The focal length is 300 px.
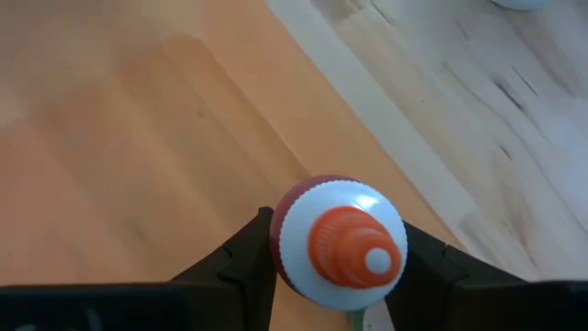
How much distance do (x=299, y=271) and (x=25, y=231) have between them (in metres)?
0.148

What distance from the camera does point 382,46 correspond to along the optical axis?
20.2 centimetres

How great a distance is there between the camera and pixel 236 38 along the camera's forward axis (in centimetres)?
18.3

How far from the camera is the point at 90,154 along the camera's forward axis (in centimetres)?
15.4

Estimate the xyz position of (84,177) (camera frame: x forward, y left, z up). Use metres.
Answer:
(0.151, 0.107, -0.005)

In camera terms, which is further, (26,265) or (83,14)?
(83,14)

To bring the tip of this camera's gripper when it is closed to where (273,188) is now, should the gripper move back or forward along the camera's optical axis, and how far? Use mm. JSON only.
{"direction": "forward", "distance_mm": 59}

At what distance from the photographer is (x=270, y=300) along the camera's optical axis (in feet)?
0.287

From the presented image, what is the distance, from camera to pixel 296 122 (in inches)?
7.04

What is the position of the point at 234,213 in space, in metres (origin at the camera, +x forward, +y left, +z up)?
(0.161, 0.033, -0.025)

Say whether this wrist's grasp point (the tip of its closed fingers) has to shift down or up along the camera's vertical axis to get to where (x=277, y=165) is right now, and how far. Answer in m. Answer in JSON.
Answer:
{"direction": "up", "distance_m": 0.020}

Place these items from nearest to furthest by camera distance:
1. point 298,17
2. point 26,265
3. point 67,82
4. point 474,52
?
point 26,265
point 67,82
point 298,17
point 474,52

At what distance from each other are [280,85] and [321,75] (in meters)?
0.027

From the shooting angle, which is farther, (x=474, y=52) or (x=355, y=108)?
(x=474, y=52)

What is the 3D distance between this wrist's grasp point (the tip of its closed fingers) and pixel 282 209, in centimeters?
3.4

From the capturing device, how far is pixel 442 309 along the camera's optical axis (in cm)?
6.1

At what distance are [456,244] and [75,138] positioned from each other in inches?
8.81

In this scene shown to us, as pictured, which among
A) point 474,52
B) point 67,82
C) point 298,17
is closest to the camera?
point 67,82

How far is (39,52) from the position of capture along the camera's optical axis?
15.9cm

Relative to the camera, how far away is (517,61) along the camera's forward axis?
0.223m

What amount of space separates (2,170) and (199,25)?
5.01 inches

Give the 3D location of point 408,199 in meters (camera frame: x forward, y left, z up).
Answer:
(0.183, -0.069, -0.020)

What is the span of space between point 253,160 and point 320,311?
8.9 cm

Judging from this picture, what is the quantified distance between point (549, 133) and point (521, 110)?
0.088 feet

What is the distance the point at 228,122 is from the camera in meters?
0.171

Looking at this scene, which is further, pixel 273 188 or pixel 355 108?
pixel 355 108

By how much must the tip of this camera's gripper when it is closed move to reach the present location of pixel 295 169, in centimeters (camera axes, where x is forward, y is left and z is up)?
(6.3, 1.1, 1.7)
